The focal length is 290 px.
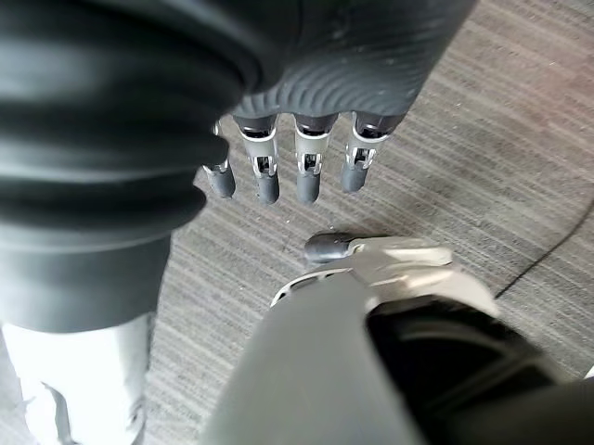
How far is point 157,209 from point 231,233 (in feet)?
1.981

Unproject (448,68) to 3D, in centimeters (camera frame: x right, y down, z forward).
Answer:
(31.2, -32.3, 55.3)

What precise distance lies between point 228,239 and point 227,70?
61.4 cm

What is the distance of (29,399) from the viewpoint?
9.3 centimetres

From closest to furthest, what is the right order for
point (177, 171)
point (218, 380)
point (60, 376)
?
point (177, 171) → point (60, 376) → point (218, 380)

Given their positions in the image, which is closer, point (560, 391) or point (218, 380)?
point (560, 391)

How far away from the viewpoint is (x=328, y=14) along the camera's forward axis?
65mm

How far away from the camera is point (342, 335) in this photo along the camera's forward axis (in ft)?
0.513

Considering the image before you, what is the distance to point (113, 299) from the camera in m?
0.076

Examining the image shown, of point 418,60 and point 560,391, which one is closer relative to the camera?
point 418,60

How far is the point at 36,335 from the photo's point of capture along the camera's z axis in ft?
0.240

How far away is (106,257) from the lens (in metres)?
0.068

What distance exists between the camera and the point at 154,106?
0.175ft

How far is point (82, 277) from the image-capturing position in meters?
0.067

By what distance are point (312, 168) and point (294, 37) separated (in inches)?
4.82

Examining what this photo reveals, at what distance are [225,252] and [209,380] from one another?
0.327 m

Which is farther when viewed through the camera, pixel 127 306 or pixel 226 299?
pixel 226 299

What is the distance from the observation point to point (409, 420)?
0.370ft

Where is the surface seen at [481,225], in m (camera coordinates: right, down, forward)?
(0.387, -0.026, 0.576)

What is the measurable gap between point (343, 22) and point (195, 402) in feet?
2.806

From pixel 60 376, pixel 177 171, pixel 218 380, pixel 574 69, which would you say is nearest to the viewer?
pixel 177 171

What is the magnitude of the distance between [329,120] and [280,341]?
118 mm

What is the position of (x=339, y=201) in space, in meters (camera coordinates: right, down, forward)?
(0.117, -0.078, 0.614)
